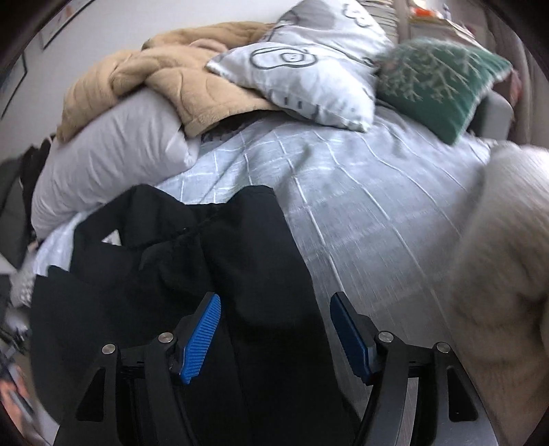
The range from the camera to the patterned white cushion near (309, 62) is 31.7 centimeters.
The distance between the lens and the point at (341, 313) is 9.8 centimeters.
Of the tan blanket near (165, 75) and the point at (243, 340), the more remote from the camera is the tan blanket near (165, 75).
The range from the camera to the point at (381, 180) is 24.7 centimeters.
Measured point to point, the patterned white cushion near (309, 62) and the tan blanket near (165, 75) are 29.2 centimeters apart.
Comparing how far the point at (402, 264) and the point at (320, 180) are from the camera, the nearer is the point at (402, 264).
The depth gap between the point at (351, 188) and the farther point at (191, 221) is 4.4 centimeters.
